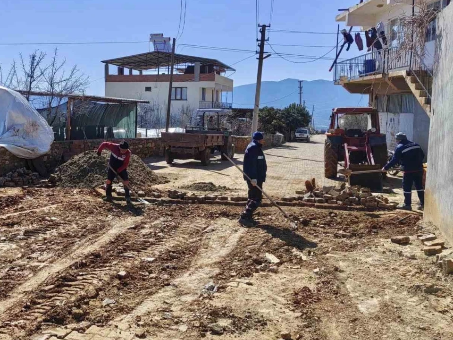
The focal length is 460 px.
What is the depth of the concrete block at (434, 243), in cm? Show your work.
Endpoints: (423, 242), (444, 243)
Real size ~ 27.2 cm
Apparent size = sqrt((444 - 423)**2 + (243 - 242)**2) = 21 px
Depth = focal length * real size / apparent size = 460 * 27.2 / 21 = 595.8 cm
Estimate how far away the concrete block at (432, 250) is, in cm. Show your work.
Endpoints: (422, 250), (442, 249)
Real size ~ 25.4 cm
Apparent size = sqrt((442 - 422)**2 + (250 - 249)**2) = 20 px
Depth = focal length * real size / apparent size = 460 * 25.4 / 20 = 584.2 cm
